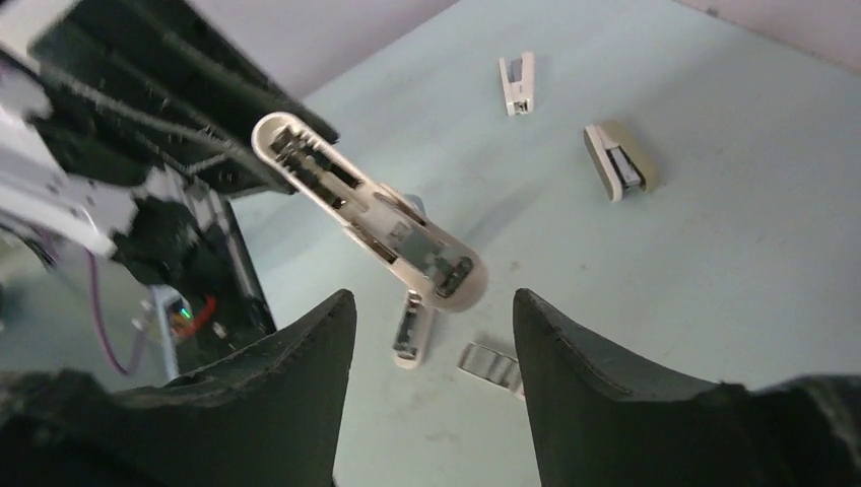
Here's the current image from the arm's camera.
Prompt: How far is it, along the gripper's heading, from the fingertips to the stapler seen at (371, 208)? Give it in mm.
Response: 44

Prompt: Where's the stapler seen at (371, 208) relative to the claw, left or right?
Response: left

